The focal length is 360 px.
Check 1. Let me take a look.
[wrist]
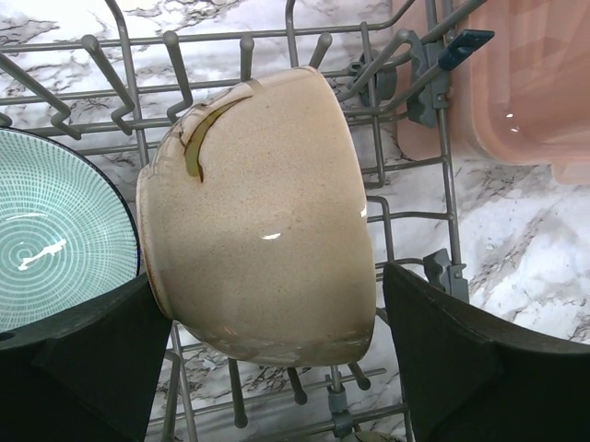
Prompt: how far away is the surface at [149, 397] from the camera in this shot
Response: 116 millimeters

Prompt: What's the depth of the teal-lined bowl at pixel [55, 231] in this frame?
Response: 179 millimeters

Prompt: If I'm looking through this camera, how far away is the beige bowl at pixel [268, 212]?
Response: 102 millimeters

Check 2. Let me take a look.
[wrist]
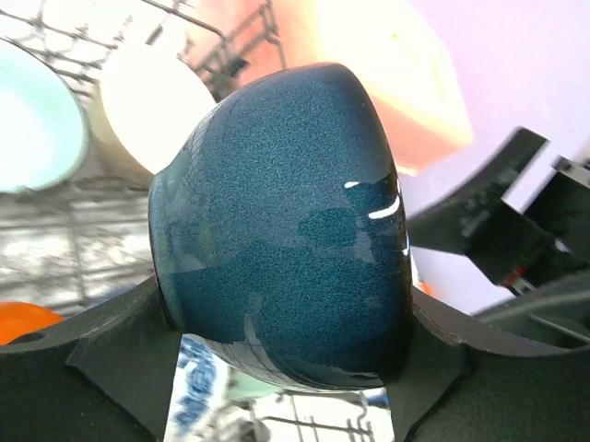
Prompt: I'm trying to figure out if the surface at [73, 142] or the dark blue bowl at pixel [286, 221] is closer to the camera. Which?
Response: The dark blue bowl at pixel [286, 221]

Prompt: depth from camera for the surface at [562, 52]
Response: 610 millimeters

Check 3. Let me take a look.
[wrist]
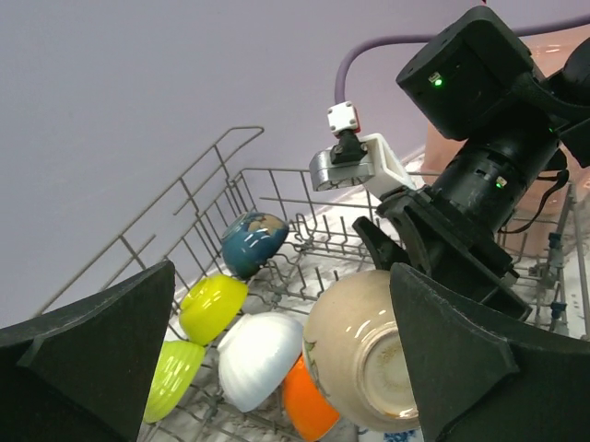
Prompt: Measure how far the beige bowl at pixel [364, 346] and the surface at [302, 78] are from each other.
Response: 540 millimeters

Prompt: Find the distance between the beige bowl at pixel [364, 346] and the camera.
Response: 223 millimeters

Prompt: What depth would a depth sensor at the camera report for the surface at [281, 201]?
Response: 682 millimeters

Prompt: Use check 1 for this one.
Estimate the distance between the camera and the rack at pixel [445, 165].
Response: 180 millimeters

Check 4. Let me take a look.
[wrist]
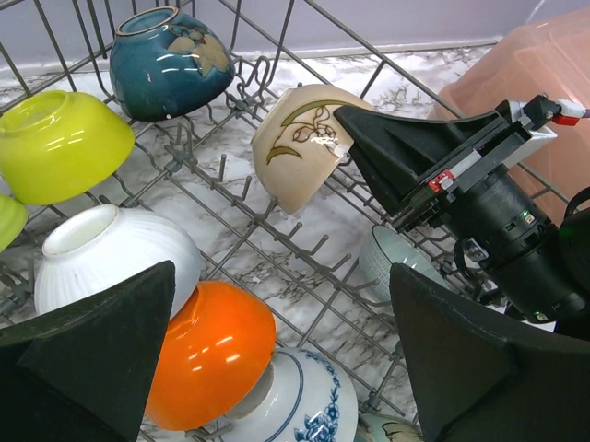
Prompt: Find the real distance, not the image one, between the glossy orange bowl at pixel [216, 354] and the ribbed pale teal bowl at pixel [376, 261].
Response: 162 millimeters

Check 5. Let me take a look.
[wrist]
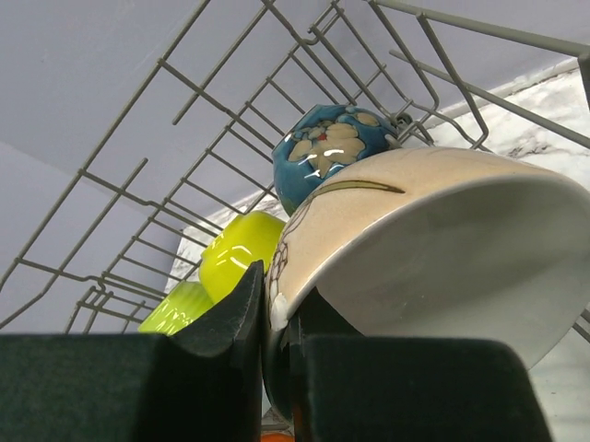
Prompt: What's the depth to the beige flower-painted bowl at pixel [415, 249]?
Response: 165 millimeters

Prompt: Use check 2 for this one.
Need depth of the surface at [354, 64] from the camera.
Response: 356 millimeters

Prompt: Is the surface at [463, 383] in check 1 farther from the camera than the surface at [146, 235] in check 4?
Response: No

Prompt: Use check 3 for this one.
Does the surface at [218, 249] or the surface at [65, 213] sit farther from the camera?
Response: The surface at [218, 249]

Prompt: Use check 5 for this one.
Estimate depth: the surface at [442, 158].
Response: 105 millimeters

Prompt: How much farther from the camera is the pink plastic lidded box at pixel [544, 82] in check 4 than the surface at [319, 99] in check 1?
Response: 233 millimeters

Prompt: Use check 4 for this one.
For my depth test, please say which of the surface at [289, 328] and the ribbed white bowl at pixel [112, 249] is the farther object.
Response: The surface at [289, 328]

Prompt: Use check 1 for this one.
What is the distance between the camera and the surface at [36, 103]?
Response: 216 millimeters

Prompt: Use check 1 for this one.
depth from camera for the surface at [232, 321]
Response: 107 millimeters

